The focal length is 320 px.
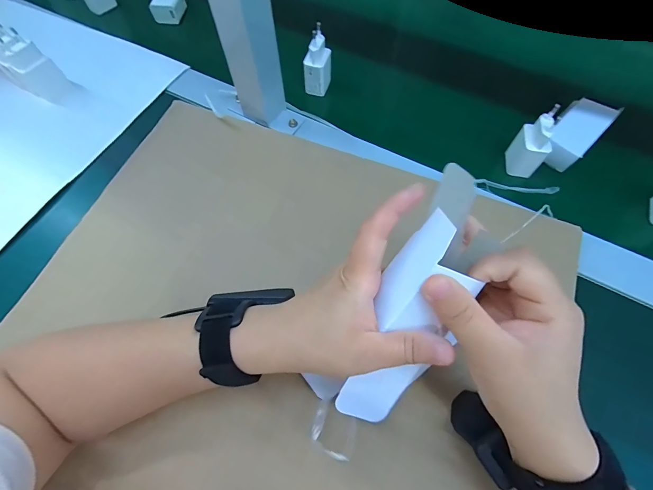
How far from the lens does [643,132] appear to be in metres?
0.646

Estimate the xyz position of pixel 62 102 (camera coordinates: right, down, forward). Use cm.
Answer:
(-38.0, -20.4, 46.4)

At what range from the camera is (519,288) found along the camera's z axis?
0.169 meters

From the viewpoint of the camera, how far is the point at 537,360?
0.524 feet

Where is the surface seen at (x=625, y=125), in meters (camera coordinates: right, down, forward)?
(0.609, -0.243, 0.657)

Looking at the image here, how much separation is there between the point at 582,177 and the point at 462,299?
2.565 feet

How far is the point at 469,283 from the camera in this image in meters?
0.177

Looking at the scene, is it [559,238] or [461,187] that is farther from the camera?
[559,238]

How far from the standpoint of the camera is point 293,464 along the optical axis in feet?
0.924

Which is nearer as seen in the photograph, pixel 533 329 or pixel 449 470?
pixel 533 329

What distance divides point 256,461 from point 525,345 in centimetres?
23.8

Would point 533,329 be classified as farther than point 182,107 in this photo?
No

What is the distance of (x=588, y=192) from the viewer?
28.89 inches

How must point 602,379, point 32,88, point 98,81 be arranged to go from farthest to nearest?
point 602,379 → point 98,81 → point 32,88

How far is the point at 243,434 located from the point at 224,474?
0.102 feet

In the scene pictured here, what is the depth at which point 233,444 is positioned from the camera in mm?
275

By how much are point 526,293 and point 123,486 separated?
312 millimetres

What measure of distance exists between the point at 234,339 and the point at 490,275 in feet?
0.519

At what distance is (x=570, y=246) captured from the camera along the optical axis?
321 millimetres

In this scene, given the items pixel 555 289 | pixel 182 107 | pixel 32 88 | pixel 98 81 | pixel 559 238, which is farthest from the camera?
pixel 98 81

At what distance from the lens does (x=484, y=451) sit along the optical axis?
220 mm

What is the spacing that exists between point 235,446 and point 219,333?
12.9 centimetres

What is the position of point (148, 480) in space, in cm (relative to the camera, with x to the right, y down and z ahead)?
(-13.7, 18.0, 24.8)
